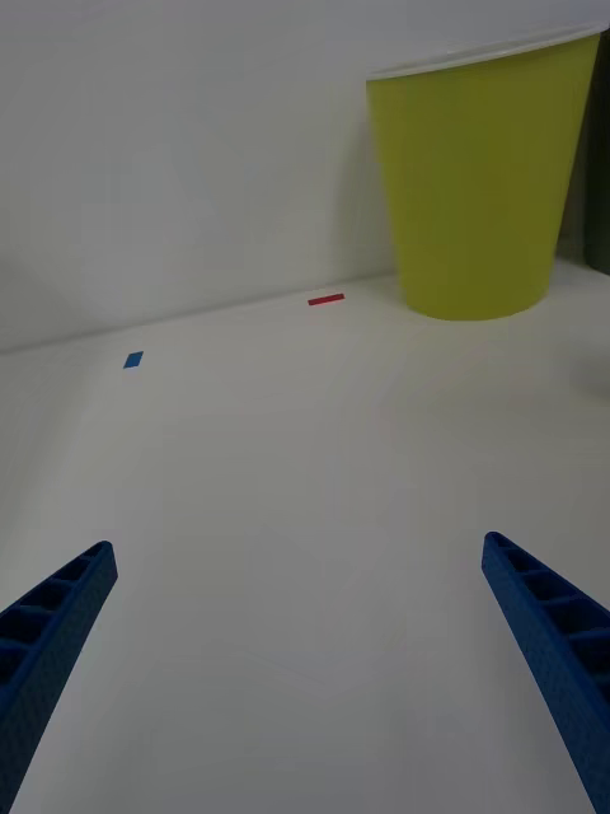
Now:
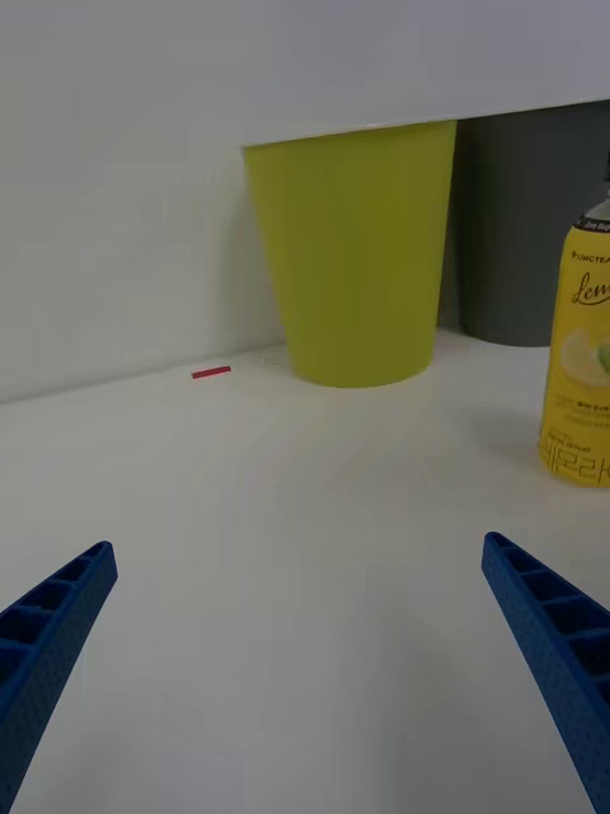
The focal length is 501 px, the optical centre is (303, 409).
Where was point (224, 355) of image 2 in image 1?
[342, 281]
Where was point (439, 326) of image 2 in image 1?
[558, 256]
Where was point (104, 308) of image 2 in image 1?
[233, 238]
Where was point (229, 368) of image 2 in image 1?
[343, 295]
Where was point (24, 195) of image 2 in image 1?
[167, 134]
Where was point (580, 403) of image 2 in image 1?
out of view
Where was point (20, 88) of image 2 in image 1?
[165, 31]
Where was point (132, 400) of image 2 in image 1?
[256, 323]
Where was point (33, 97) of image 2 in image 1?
[175, 39]
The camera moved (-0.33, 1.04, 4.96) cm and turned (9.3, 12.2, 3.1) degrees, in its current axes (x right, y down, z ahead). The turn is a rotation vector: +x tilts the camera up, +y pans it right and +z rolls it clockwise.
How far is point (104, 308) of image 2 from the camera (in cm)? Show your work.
Match in image 1: (233, 238)
Lens distortion: small
With the camera's turn undone = (233, 238) rotated by (-9.3, -12.2, -3.1) degrees = (117, 325)
Parallax in y = 325 - 308 = 17 px
Pixels from centre = 325 - 409 = -84 px
Depth = (focal length · move down - pixels from centre · move ahead) / parallax = (501 · 1.04 - (-84) · 4.96) / 17 = (521.04 - (-416.64)) / 17 = 937.68 / 17 = 55.2 cm
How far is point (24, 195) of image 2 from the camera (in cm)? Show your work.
Match in image 1: (167, 134)
Lens distortion: small
With the camera's turn undone = (167, 134) rotated by (-9.3, -12.2, -3.1) degrees = (45, 224)
Parallax in y = 224 - 195 = 29 px
Pixels from centre = 224 - 409 = -185 px
Depth = (focal length · move down - pixels from centre · move ahead) / parallax = (501 · 1.04 - (-185) · 4.96) / 29 = (521.04 - (-917.6)) / 29 = 1438.64 / 29 = 49.6 cm
